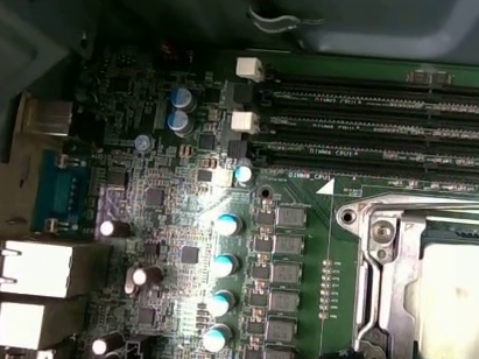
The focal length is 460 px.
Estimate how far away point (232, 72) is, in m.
0.184
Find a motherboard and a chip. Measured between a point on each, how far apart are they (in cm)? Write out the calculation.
Motherboard: at (258, 189), depth ≈ 17.8 cm
Chip: at (284, 272), depth ≈ 16.8 cm
Gap in the image plane ≈ 3.2 cm
Depth gap = 17.8 − 16.8 = 1.0 cm
Total distance = √(gap in the image plane² + depth gap²) = √(3.2² + 1.0²) = 3.4 cm
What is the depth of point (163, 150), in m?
0.181
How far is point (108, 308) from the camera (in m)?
0.175
